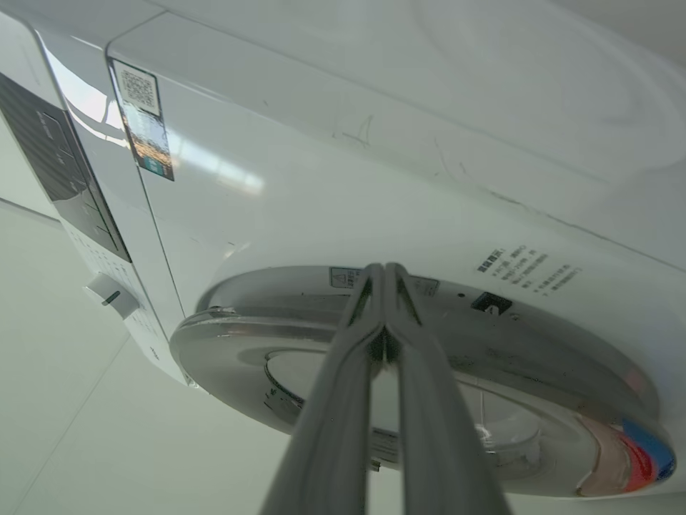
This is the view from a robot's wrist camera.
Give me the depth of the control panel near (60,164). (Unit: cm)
24.3 centimeters
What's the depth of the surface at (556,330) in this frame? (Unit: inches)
8.2 inches
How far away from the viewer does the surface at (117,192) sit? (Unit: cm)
23.5 centimeters
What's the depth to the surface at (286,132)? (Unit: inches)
6.2 inches
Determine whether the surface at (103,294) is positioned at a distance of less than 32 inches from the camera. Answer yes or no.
yes
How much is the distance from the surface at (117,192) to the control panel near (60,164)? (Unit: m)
0.047 meters
